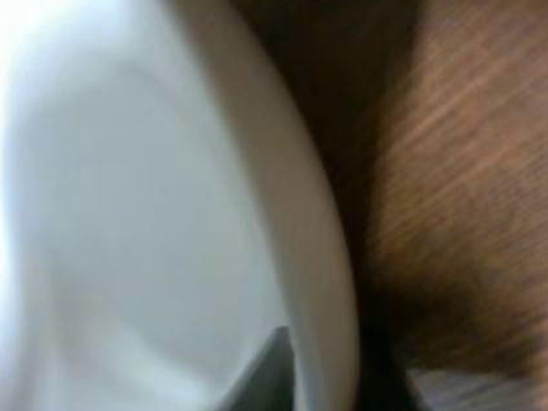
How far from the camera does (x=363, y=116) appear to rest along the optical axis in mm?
86

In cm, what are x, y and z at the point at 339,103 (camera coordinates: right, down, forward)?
(1.4, -2.2, 8.9)

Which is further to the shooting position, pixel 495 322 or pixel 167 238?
pixel 167 238

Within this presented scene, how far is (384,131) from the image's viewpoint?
8.4 centimetres

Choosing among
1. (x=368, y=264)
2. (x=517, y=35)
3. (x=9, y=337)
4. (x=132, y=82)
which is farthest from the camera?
(x=9, y=337)

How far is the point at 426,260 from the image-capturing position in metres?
0.084

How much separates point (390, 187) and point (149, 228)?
77mm

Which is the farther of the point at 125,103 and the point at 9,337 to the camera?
the point at 9,337

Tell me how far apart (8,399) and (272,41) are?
0.170 meters

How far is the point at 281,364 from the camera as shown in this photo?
7.5cm

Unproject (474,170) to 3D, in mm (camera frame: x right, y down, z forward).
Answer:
(37, -7, 75)

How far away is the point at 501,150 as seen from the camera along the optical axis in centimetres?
7.1

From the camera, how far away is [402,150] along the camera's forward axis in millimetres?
82

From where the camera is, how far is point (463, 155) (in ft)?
0.248

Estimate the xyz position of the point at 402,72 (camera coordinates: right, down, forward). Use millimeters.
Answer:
(25, -26, 79)

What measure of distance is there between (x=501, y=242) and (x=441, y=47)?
38mm

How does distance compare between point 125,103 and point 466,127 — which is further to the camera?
point 125,103

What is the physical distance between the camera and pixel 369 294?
0.093 metres

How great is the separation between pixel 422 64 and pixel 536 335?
55mm

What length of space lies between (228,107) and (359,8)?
0.125 feet

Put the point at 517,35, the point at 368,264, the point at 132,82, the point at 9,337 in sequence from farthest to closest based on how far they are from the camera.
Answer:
1. the point at 9,337
2. the point at 132,82
3. the point at 368,264
4. the point at 517,35

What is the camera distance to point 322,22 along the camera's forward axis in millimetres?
87
